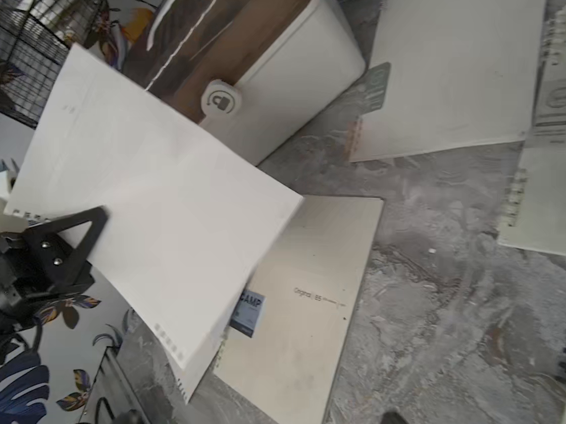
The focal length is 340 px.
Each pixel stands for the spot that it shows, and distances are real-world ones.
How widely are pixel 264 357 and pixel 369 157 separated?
273 millimetres

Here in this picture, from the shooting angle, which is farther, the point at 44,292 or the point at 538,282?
the point at 44,292

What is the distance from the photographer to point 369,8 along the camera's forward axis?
54.8 cm

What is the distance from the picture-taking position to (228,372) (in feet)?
1.51

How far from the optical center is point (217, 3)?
0.40 m

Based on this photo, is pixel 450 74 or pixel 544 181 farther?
pixel 450 74

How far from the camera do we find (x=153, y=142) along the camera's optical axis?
0.31 metres

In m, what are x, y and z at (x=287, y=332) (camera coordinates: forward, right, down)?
(0.419, 0.003, 0.143)

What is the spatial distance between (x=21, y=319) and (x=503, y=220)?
1.554 feet

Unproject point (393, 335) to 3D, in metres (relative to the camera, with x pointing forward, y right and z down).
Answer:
(0.335, 0.108, 0.115)

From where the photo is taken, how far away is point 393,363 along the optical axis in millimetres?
325

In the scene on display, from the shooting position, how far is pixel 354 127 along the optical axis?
47.3 cm

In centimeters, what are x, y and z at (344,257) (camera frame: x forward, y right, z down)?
(40.5, 7.1, 5.2)

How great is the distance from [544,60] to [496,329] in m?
0.24

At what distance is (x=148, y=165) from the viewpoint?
12.30 inches

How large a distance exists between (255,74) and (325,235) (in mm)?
216

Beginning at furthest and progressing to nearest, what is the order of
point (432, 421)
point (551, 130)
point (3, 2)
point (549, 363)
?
point (3, 2)
point (551, 130)
point (432, 421)
point (549, 363)

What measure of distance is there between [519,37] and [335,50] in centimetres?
19.2

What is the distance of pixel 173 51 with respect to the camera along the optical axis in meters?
0.44

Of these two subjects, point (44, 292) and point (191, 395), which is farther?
point (191, 395)

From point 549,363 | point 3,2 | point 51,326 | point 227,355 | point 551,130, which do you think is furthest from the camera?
point 51,326

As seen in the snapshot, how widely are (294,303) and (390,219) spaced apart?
5.98 inches

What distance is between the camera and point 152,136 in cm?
30.6
